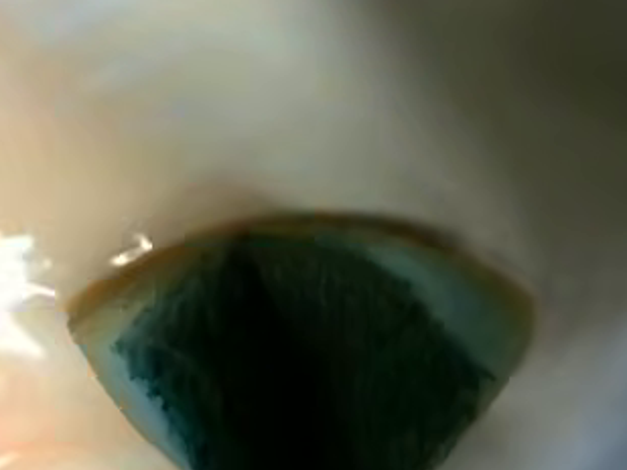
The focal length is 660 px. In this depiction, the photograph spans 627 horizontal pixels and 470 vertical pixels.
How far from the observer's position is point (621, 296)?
9.5 cm

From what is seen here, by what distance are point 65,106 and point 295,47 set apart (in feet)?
0.084

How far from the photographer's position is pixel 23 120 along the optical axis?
7.1 cm

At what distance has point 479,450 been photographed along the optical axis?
104mm

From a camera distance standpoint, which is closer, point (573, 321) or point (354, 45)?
point (354, 45)

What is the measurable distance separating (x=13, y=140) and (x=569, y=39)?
0.064 metres

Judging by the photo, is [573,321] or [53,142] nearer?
[53,142]

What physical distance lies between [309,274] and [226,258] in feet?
0.033

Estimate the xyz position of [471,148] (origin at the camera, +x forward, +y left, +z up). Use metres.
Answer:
(0.081, -0.020, 0.011)

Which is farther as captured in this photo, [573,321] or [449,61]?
[573,321]

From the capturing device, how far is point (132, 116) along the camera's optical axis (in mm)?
72

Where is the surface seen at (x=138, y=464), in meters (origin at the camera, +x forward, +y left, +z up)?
(0.095, 0.025, -0.033)

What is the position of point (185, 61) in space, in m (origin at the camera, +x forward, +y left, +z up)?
(0.070, 0.014, 0.019)

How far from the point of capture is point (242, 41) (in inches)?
2.75

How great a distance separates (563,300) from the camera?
3.74 inches

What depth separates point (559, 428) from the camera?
0.338 feet

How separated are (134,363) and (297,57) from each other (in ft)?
0.129

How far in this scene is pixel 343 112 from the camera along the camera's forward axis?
3.00 inches

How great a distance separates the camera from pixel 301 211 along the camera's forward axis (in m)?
0.082
